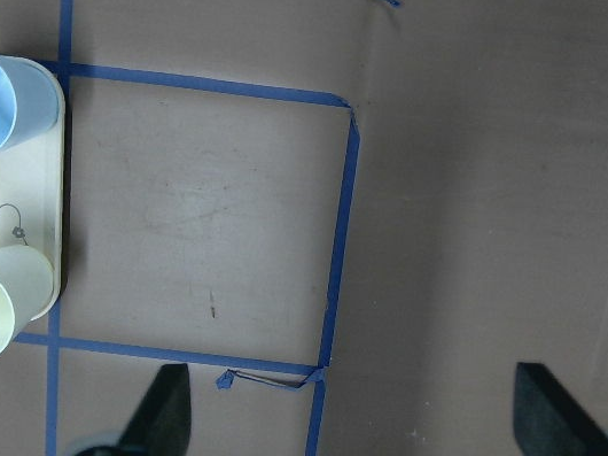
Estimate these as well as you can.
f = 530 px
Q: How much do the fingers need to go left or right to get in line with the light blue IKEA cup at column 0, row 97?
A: 0.272 meters left.
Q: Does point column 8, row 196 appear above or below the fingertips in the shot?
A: Above.
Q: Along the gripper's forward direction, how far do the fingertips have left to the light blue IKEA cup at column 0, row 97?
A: 0.283 meters.
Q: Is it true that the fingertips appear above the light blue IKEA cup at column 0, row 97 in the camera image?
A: No.
